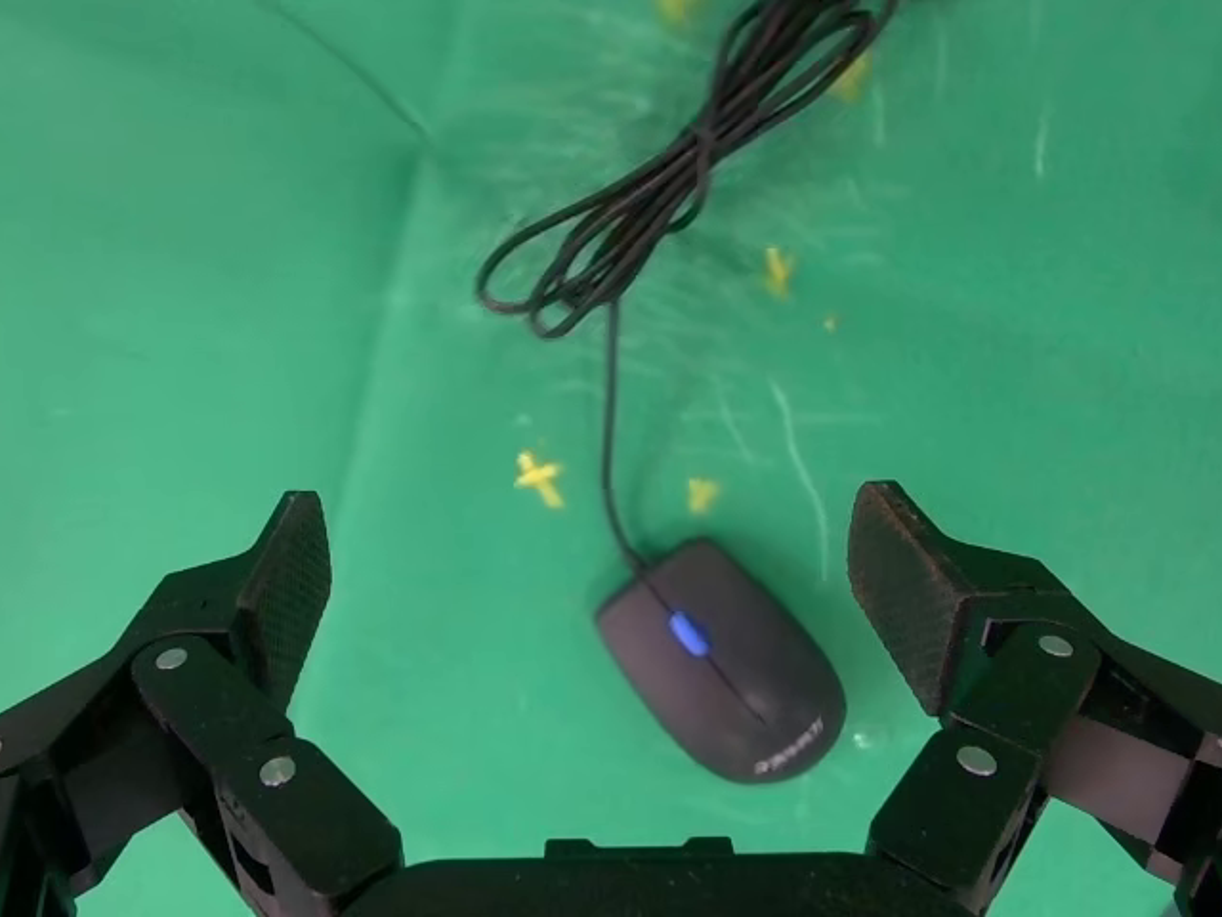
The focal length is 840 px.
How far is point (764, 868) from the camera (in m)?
0.068
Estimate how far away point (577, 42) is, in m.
0.227
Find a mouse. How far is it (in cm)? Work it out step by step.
Location: (728, 669)
Endpoints: (663, 726), (786, 611)
Span in pixels = √((786 − 663)² + (726 − 611)²) = 168 px
Actual span ≈ 6.1 cm
Depth = focal length × actual span ÷ span in pixels = 840 × 6.1 ÷ 168 = 30.5 cm
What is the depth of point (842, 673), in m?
0.326
